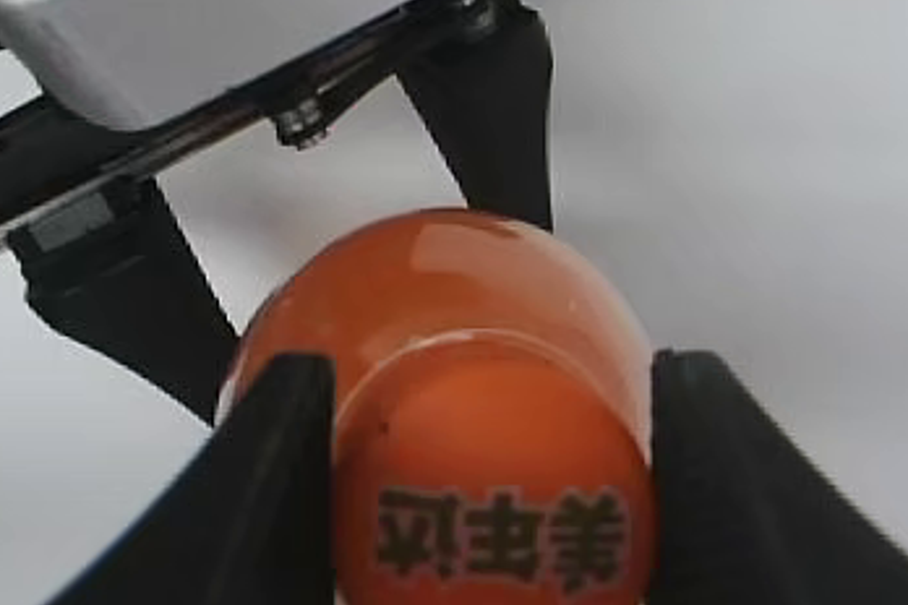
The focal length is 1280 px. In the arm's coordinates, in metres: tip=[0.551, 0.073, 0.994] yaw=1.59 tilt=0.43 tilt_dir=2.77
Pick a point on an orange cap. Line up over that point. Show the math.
Orange cap: at (497, 528)
Where the gripper would land: (497, 455)
Gap right in the image ~ -0.002 m
Gap up in the image ~ -0.003 m
Image right, in the arm's axes = (cos(yaw), sin(yaw)) = (cos(1.59), sin(1.59)) = (-0.019, 1.000)
Image up, in the arm's axes = (-sin(yaw), cos(yaw)) = (-1.000, -0.019)
Move = gap right * image right + gap up * image up = -0.002 * (-0.019, 1.000) + (-0.003) * (-1.000, -0.019) = (0.003, -0.002) m
New position = tip + move = (0.551, 0.073) + (0.003, -0.002) = (0.554, 0.071) m
Distance to move = sqrt(0.003**2 + (-0.002)**2) = 0.004 m
Lined up already (within 0.02 m)? 0.004 < 0.02, so yes
